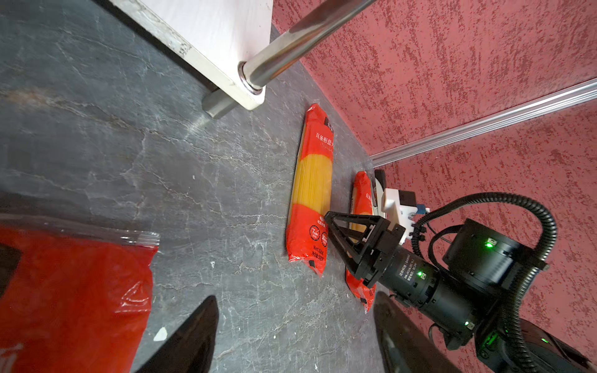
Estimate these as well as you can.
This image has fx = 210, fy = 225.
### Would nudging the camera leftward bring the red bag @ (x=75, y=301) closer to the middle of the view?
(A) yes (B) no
(A)

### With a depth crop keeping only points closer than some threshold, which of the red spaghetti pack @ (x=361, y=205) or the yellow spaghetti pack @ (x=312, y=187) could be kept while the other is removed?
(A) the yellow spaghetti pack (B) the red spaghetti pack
(A)

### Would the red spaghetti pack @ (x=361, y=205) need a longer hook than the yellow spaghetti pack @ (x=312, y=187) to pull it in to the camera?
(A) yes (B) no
(A)

